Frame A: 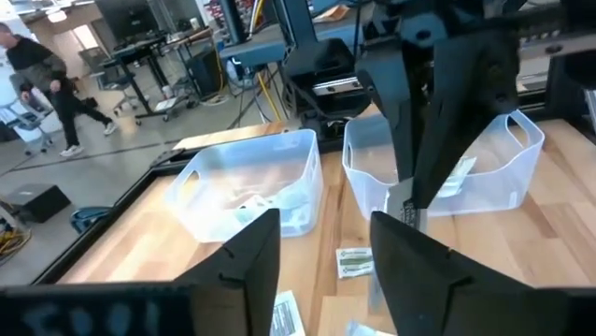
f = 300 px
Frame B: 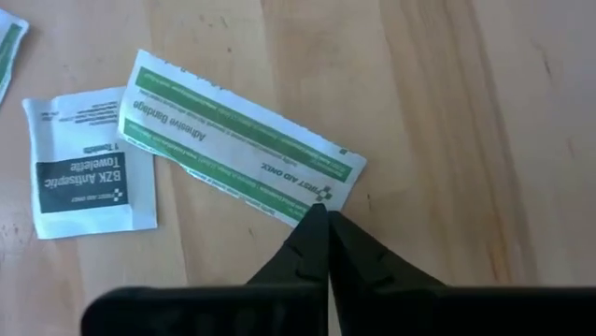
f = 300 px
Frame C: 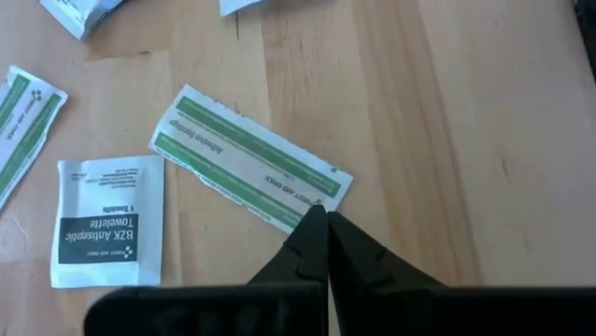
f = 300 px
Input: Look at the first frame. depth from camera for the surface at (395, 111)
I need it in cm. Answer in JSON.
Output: {"answer_cm": 15.8}
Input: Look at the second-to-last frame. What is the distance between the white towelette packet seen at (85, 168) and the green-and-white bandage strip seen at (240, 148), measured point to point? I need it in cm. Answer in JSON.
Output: {"answer_cm": 5.7}
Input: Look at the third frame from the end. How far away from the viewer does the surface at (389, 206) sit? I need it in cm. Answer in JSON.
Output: {"answer_cm": 14.1}
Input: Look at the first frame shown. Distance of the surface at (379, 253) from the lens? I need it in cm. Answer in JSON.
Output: {"answer_cm": 9.5}
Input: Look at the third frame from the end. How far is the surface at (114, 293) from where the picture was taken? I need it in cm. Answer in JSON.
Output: {"answer_cm": 3.5}
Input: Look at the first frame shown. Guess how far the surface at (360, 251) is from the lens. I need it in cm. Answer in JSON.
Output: {"answer_cm": 32.8}
